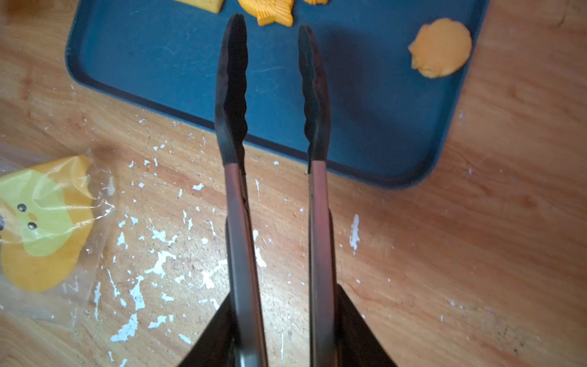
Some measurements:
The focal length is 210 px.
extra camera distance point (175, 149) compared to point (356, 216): 31 mm.
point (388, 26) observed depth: 181 mm.
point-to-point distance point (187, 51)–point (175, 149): 94 mm.
